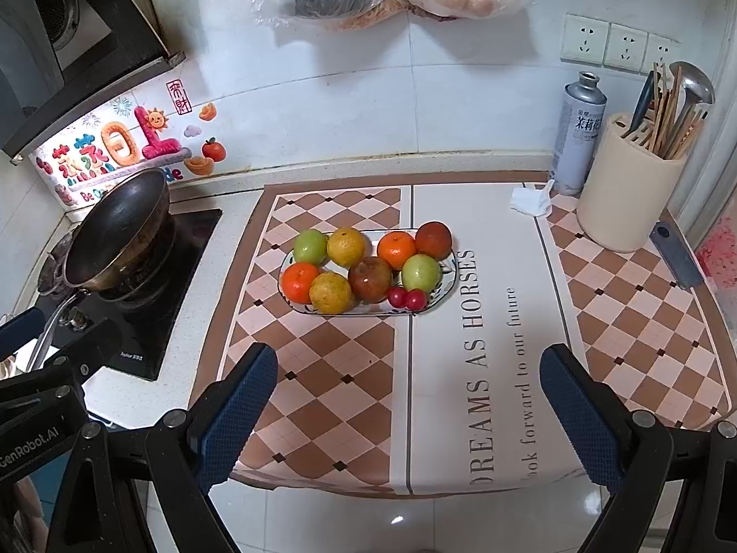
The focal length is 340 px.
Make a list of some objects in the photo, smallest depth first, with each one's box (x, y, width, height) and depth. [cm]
1. yellow fruit: [309, 271, 45, 44]; 43.4 cm
2. beige utensil holder: [577, 113, 110, 140]; 43.4 cm
3. dark red apple: [405, 289, 22, 23]; 44.2 cm
4. dark red apple: [348, 256, 45, 47]; 45.5 cm
5. green apple: [401, 254, 41, 40]; 46.0 cm
6. dark red apple: [387, 286, 21, 22]; 46.1 cm
7. orange fruit: [280, 262, 40, 42]; 46.3 cm
8. metal spray can: [549, 72, 58, 123]; 47.9 cm
9. orange fruit: [377, 231, 40, 40]; 49.4 cm
10. yellow fruit: [327, 228, 42, 41]; 49.6 cm
11. oval fruit plate: [278, 229, 179, 88]; 50.3 cm
12. green apple: [293, 229, 34, 37]; 50.4 cm
13. white crumpled tissue: [509, 180, 45, 37]; 59.5 cm

